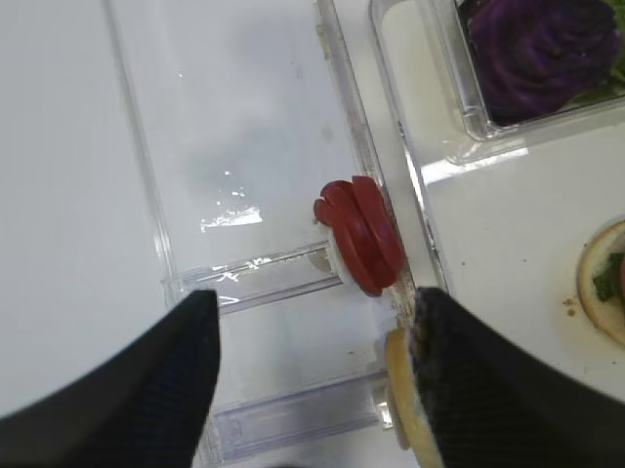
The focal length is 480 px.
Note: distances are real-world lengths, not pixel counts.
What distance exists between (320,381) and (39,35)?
14.09 inches

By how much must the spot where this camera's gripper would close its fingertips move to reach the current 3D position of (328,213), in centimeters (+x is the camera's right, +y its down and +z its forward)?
(0.9, -2.7, 18.1)

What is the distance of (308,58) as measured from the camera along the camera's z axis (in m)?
0.373

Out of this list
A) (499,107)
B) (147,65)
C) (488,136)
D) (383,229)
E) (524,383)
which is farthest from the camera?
(147,65)

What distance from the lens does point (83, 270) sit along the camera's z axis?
0.375 m

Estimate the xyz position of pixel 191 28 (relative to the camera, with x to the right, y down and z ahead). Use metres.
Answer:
(-0.097, -0.146, 0.384)

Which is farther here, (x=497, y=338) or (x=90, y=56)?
(x=90, y=56)

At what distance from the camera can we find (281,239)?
36.3 cm

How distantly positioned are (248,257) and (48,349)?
17.1 cm

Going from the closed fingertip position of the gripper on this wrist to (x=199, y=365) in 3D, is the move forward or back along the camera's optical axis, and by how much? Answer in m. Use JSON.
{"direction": "back", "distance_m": 0.019}

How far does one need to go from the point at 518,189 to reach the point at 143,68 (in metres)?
0.303

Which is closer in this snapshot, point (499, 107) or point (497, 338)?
point (497, 338)

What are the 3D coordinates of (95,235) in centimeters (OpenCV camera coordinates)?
(-17.1, 1.9, 37.7)

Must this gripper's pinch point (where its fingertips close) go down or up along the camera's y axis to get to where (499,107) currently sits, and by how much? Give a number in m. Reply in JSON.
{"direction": "up", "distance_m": 0.098}

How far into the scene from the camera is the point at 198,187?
372 millimetres

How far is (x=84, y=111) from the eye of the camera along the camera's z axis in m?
0.387

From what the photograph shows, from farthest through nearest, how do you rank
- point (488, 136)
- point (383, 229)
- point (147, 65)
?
point (147, 65)
point (488, 136)
point (383, 229)

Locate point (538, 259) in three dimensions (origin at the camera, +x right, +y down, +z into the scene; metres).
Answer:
(0.159, 0.034, 0.341)

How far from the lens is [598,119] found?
0.344 metres

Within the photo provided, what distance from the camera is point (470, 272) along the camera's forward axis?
345 mm

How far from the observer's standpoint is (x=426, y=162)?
35.5 centimetres

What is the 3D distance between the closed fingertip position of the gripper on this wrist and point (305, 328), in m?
0.241

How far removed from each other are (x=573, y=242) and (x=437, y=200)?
9.7 cm

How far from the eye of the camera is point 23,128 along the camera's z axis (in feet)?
1.282

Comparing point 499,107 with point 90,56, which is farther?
point 90,56

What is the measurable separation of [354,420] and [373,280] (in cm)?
11.6

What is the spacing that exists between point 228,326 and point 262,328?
26 mm
